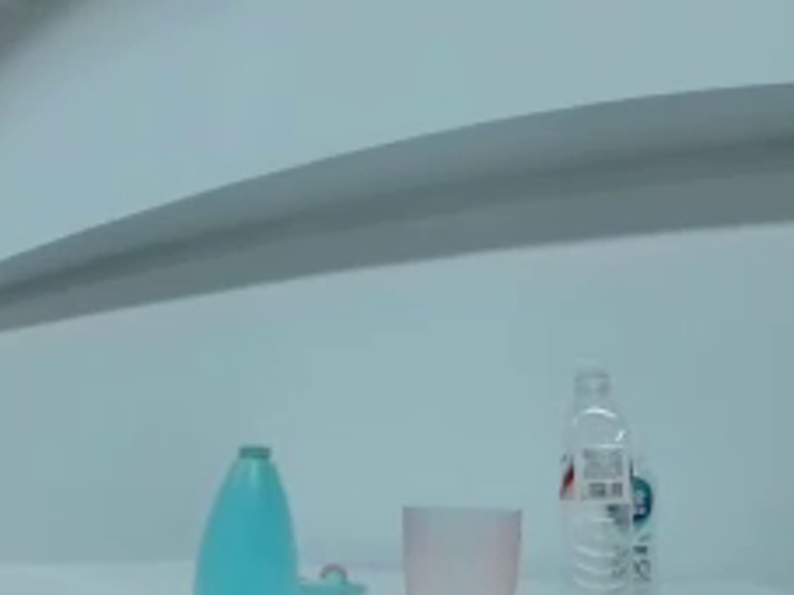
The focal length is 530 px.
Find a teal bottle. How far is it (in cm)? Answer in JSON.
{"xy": [246, 575], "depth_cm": 37.2}
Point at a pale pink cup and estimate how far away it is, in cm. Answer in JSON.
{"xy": [463, 551], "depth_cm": 30.4}
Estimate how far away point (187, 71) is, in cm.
126.8
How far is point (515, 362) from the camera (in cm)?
85.8
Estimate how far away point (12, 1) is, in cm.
221.0
